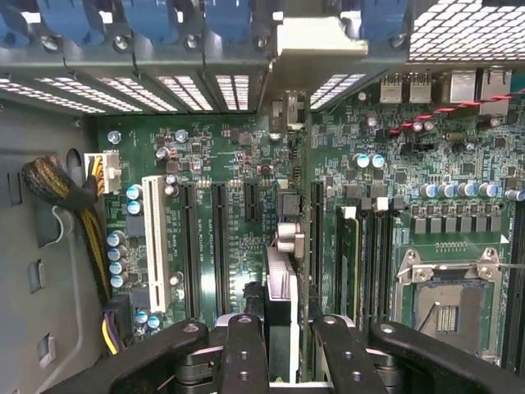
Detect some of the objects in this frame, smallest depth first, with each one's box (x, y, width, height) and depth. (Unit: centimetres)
- blue plastic latch: [38, 0, 67, 47], 8.2 cm
- blue plastic latch: [122, 0, 57, 44], 8.3 cm
- blue plastic latch: [204, 0, 48, 43], 8.4 cm
- blue plastic latch: [361, 0, 47, 43], 8.5 cm
- black cable bundle: [22, 155, 90, 150], 13.6 cm
- red cable: [390, 88, 135, 47], 18.9 cm
- white PCI slot: [142, 176, 29, 137], 19.4 cm
- black PCIe slot: [212, 182, 18, 134], 20.0 cm
- black PCIe slot: [244, 180, 15, 42], 20.1 cm
- black PCIe slot: [180, 183, 21, 135], 21.0 cm
- black PCIe slot: [310, 181, 14, 118], 21.1 cm
- black PCIe slot: [377, 212, 17, 110], 21.3 cm
- green motherboard: [98, 99, 427, 265], 21.6 cm
- black PCIe slot: [502, 202, 23, 174], 22.8 cm

